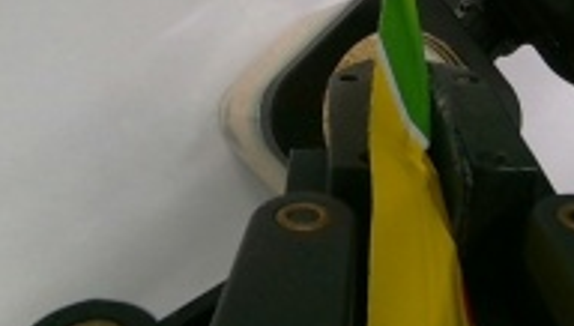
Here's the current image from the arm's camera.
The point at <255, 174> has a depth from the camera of 0.276 meters.
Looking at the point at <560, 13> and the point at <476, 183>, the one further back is the point at <560, 13>.
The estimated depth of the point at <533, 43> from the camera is 0.207 meters.
